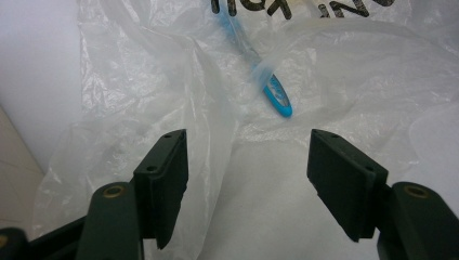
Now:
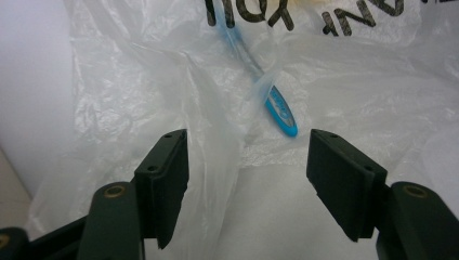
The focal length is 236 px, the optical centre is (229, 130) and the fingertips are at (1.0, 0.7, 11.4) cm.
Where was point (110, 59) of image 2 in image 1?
[117, 43]
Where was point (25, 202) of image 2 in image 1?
[35, 170]
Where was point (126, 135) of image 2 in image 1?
[131, 113]
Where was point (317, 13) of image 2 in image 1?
[314, 4]
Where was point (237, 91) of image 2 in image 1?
[238, 74]
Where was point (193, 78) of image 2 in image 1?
[198, 59]
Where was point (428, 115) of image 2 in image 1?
[414, 98]
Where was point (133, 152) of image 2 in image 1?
[138, 128]
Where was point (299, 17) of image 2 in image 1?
[296, 7]
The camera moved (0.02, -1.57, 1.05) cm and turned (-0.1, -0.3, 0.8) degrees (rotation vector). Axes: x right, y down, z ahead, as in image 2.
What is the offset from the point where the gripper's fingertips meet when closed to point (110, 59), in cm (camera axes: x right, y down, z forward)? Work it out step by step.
Same point in image 1: (117, 43)
Lens distortion: small
With the camera's turn undone = (117, 43) rotated by (0.1, 0.3, -0.8) degrees = (117, 44)
Disparity in y = 44 - 59 = -15 px
Pixels from centre = 44 - 130 = -86 px
Depth = (focal length * move down - pixels from centre * move ahead) / disparity = (236 * (-1.57) - (-86) * 1.05) / (-15) = (-370.52 - (-90.3)) / (-15) = -280.22 / (-15) = 18.7 cm
Right of the camera = (x - centre x) * depth / focal length = (110 - 229) * 18.7 / 236 = -9.4 cm
Down from the camera = (y - centre y) * depth / focal length = (59 - 130) * 18.7 / 236 = -5.6 cm
Offset = (right, down, depth) - fingertips = (-9.4, -5.6, 18.7) - (1.0, 0.7, 11.4) = (-10.4, -6.3, 7.3) cm
Would closing now pinch that exact spot? no
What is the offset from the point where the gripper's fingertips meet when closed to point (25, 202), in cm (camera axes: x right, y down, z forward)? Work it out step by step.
Same point in image 1: (35, 170)
Lens distortion: small
With the camera's turn undone = (35, 170) rotated by (0.1, 0.3, -0.8) degrees = (38, 172)
Disparity in y = 172 - 202 = -30 px
Pixels from centre = 172 - 130 = 42 px
Depth = (focal length * move down - pixels from centre * move ahead) / disparity = (236 * (-1.57) - 42 * 1.05) / (-30) = (-370.52 - 44.1) / (-30) = -414.62 / (-30) = 13.8 cm
Right of the camera ~ -12.1 cm
Down from the camera ~ 4.2 cm
Offset = (right, down, depth) - fingertips = (-12.1, 4.2, 13.8) - (1.0, 0.7, 11.4) = (-13.1, 3.5, 2.4) cm
Would closing now pinch that exact spot? no
